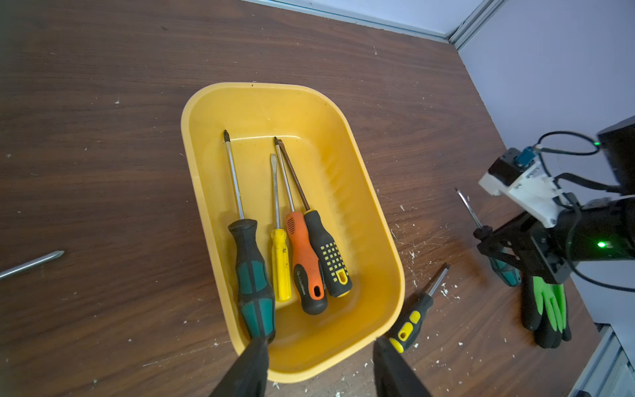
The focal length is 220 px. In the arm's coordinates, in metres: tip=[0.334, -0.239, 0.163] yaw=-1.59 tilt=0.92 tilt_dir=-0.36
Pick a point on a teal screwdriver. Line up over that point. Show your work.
Teal screwdriver: pixel (256, 301)
Spot straight below the gripper: (265, 325)
Offset right in the picture: about -0.009 m
Offset up in the picture: about 0.018 m
Picture right, in the arm's axes = (cos(yaw), sin(yaw)) = (cos(-1.59), sin(-1.59)) = (-0.019, -1.000)
Picture up, in the arm's axes = (-sin(yaw), cos(yaw)) = (1.000, -0.019)
Move = offset right * picture right + offset up * picture up = -0.009 * (-0.019, -1.000) + 0.018 * (1.000, -0.019) = (0.018, 0.009) m
New position = tip + move = (0.334, -0.239) + (0.018, 0.009) = (0.352, -0.230) m
Length of the move = sqrt(0.018^2 + 0.009^2) = 0.02012 m
Already lined up (within 0.02 m)? 0.02012 >= 0.02, so no
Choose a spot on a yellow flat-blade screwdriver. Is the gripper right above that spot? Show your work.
Yellow flat-blade screwdriver: pixel (281, 270)
Spot straight below the gripper: (265, 325)
Offset right in the picture: about 0.014 m
Offset up in the picture: about 0.045 m
Picture right, in the arm's axes = (cos(yaw), sin(yaw)) = (cos(-1.59), sin(-1.59)) = (-0.019, -1.000)
Picture up, in the arm's axes = (-sin(yaw), cos(yaw)) = (1.000, -0.019)
Move = offset right * picture right + offset up * picture up = 0.014 * (-0.019, -1.000) + 0.045 * (1.000, -0.019) = (0.045, -0.015) m
New position = tip + move = (0.334, -0.239) + (0.045, -0.015) = (0.379, -0.254) m
Length of the move = sqrt(0.045^2 + (-0.015)^2) = 0.047 m
Lined up (within 0.02 m)? 0.047 >= 0.02, so no
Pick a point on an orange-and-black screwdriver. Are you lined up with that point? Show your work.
Orange-and-black screwdriver: pixel (307, 272)
Spot straight below the gripper: (265, 325)
Offset right in the picture: about 0.037 m
Offset up in the picture: about 0.044 m
Picture right, in the arm's axes = (cos(yaw), sin(yaw)) = (cos(-1.59), sin(-1.59)) = (-0.019, -1.000)
Picture up, in the arm's axes = (-sin(yaw), cos(yaw)) = (1.000, -0.019)
Move = offset right * picture right + offset up * picture up = 0.037 * (-0.019, -1.000) + 0.044 * (1.000, -0.019) = (0.043, -0.038) m
New position = tip + move = (0.334, -0.239) + (0.043, -0.038) = (0.377, -0.277) m
Length of the move = sqrt(0.043^2 + (-0.038)^2) = 0.057 m
Lined up (within 0.02 m)? 0.057 >= 0.02, so no
